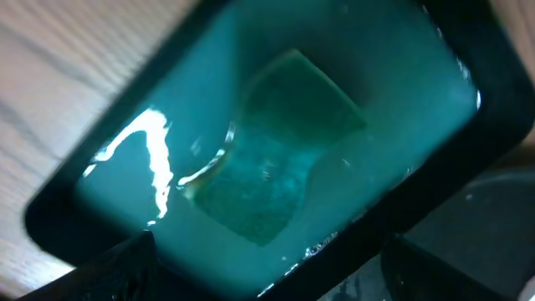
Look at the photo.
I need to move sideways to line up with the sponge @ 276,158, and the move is 0.5 cm right.
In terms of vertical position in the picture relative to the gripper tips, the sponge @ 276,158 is further up.
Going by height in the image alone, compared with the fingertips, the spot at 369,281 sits lower.
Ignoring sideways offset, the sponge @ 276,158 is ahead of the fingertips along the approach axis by 8.5 cm.
